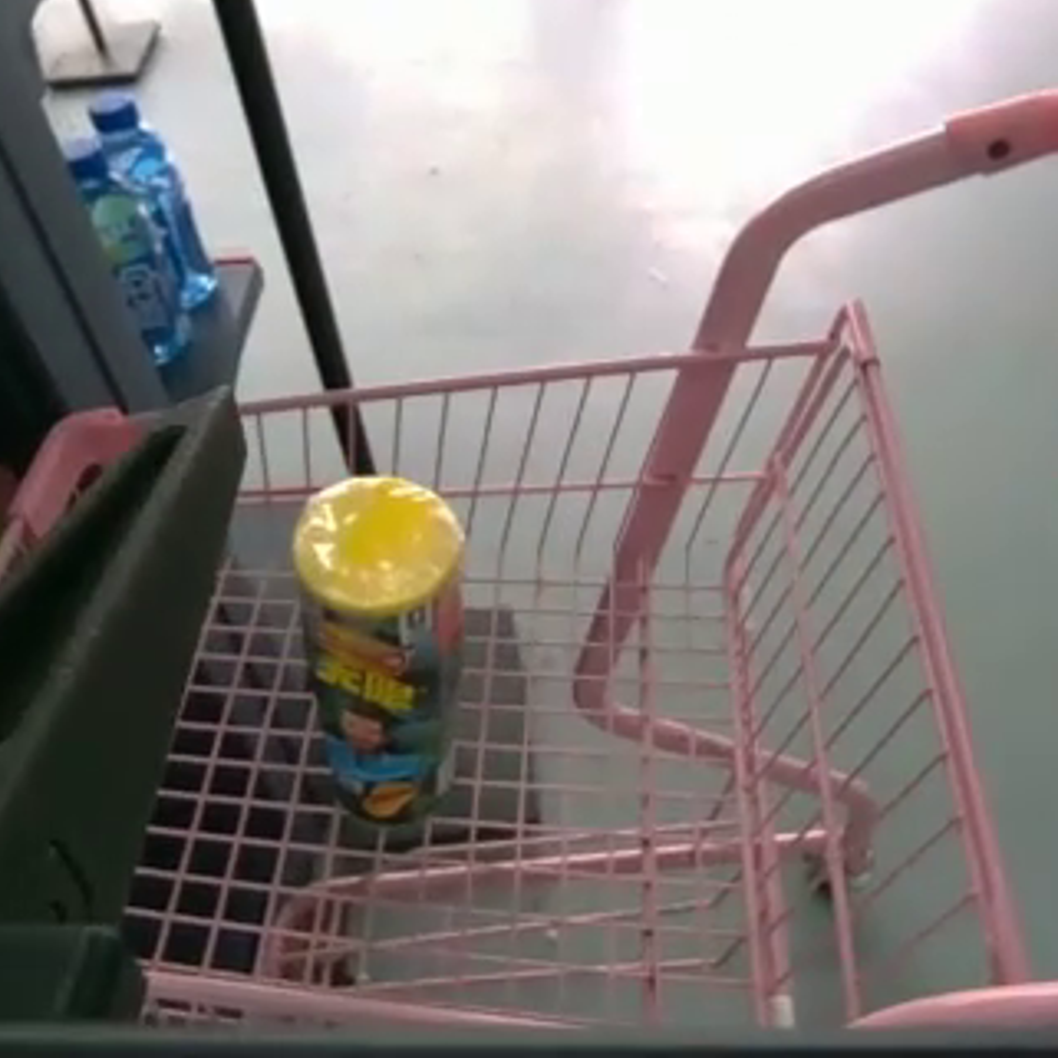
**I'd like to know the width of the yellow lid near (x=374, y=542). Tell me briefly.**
Just about 6.8 cm.

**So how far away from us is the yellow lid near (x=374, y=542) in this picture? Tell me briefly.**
44.2 cm or so.

